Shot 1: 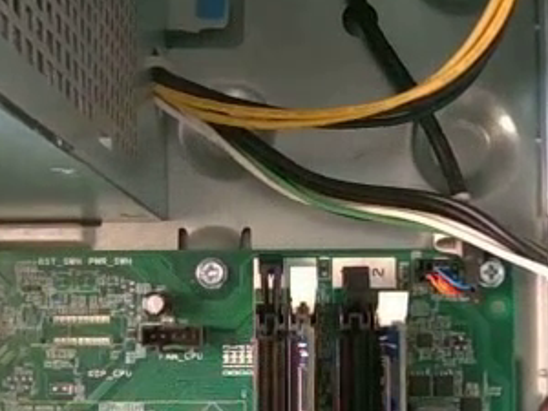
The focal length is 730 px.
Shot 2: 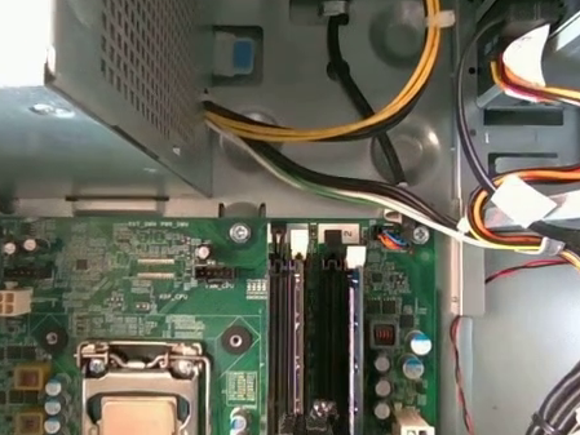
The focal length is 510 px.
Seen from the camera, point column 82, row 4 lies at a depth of 3.1 inches.
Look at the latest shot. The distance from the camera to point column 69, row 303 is 8.0 inches.
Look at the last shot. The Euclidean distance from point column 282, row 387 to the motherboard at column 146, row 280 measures 2.7 inches.
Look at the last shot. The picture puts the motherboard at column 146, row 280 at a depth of 8.1 inches.
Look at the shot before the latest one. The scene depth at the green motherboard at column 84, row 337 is 7.4 inches.
